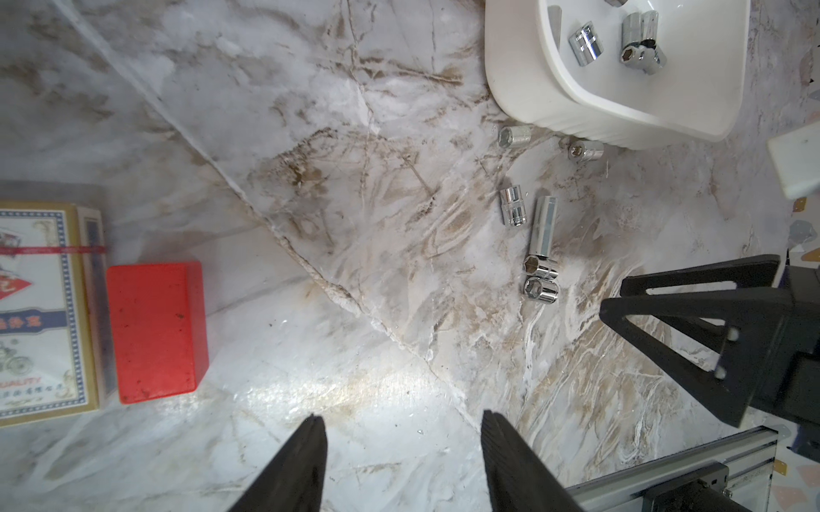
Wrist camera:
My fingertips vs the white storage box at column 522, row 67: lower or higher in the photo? lower
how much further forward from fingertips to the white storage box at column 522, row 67 approx. 151 mm
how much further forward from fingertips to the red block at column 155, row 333 approx. 39 mm
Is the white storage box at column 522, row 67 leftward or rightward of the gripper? right
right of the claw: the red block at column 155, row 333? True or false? false
